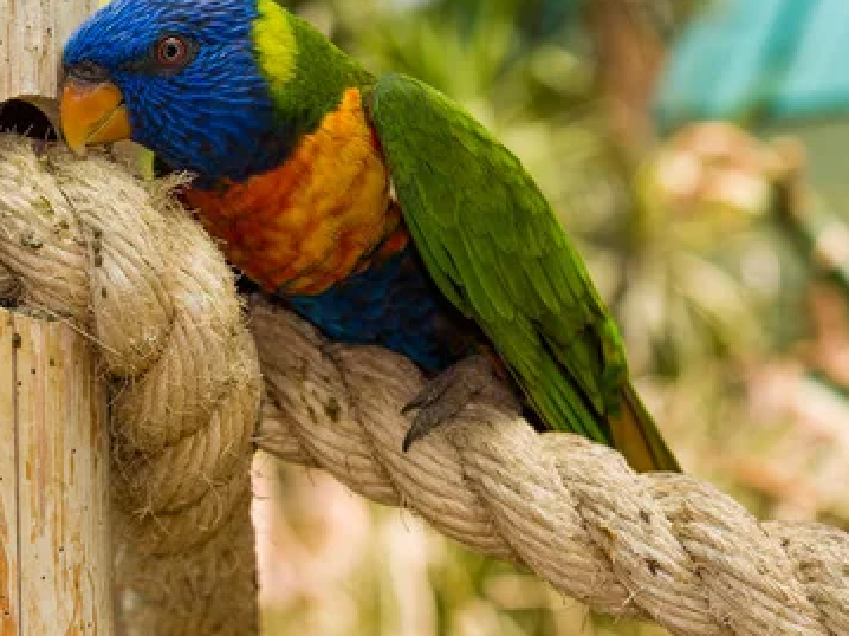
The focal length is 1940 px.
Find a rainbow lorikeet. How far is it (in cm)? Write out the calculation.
Location: (355, 199)
Edges: (100, 10), (672, 459)
Span in the image = sqrt((672 - 100)**2 + (459 - 10)**2) = 727 px
Physical span ~ 19.5 cm
Depth = focal length * physical span / span in the image = 1940 * 19.5 / 727 = 52.0 cm
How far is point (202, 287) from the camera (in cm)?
43.5
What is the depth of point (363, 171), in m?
0.523
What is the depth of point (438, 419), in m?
0.492
